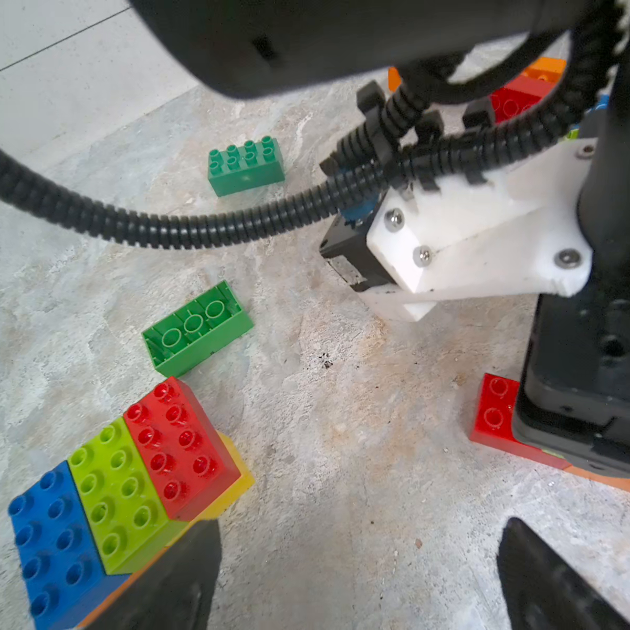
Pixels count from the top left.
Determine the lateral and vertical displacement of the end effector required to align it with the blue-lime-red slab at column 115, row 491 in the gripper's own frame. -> Left 0.116 m, then down 0.052 m.
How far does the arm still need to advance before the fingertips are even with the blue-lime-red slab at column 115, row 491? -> Approx. 0.055 m.
